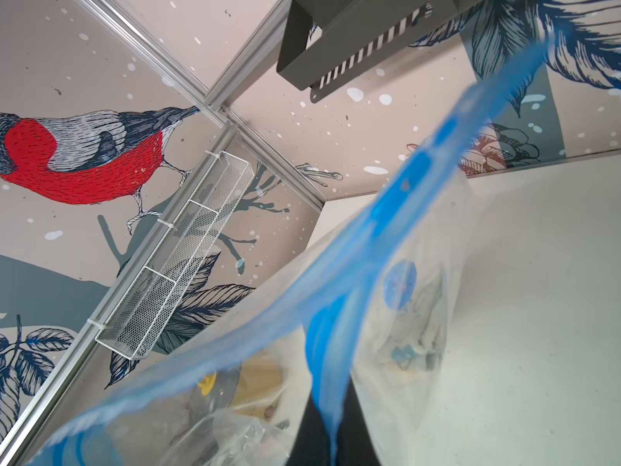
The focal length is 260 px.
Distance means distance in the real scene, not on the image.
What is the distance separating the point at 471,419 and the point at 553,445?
8.4cm

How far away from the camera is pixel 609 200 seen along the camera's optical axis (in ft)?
1.064

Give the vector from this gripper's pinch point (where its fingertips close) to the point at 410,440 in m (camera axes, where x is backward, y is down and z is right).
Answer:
(-0.270, 0.227, 0.136)

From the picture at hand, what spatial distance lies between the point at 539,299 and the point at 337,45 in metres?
0.396

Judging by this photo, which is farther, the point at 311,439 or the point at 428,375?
the point at 428,375

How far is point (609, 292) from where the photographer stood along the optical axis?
286 millimetres

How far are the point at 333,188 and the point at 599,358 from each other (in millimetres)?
659

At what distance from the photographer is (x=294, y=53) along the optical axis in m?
0.352

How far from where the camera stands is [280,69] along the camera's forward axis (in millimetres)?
338

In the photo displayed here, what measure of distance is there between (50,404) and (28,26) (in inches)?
25.17

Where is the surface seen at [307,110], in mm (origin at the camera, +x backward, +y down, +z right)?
(-605, -264, -4)

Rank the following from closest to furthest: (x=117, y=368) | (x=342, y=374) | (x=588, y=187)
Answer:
(x=342, y=374) → (x=588, y=187) → (x=117, y=368)

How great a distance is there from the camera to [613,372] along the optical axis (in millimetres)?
257

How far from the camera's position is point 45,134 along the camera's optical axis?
539mm

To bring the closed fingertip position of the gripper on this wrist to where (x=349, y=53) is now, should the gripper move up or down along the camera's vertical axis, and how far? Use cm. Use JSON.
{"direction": "up", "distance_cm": 22.6}

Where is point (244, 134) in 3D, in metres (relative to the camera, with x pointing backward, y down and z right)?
(-0.742, -0.255, -0.179)

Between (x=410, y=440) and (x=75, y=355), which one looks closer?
(x=410, y=440)

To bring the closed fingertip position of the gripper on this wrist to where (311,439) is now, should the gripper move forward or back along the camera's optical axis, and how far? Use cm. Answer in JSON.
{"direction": "back", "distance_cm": 3.2}

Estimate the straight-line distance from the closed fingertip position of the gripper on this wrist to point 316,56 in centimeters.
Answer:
29.9

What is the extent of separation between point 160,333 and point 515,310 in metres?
0.645

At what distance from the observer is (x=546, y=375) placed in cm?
29.4

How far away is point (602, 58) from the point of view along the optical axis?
29.8 centimetres

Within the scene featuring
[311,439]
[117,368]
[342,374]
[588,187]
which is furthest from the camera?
[117,368]

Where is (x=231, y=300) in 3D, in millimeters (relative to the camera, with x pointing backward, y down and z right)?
(-747, 174, -214)

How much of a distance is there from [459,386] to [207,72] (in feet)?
2.499

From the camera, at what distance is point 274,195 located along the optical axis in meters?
0.825

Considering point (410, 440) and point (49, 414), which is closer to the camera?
point (410, 440)
